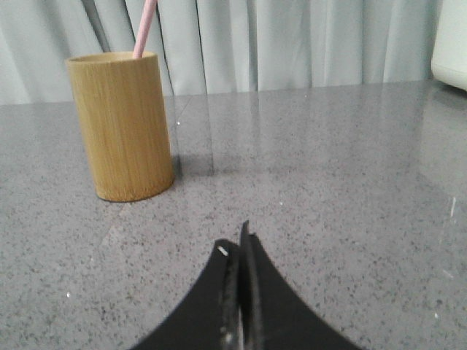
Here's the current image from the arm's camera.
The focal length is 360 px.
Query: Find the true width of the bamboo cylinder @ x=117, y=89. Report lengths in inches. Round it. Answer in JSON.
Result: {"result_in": 3}
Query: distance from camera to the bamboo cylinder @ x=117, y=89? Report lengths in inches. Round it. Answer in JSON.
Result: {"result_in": 12}
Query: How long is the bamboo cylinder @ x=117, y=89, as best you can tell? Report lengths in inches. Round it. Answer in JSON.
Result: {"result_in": 6}
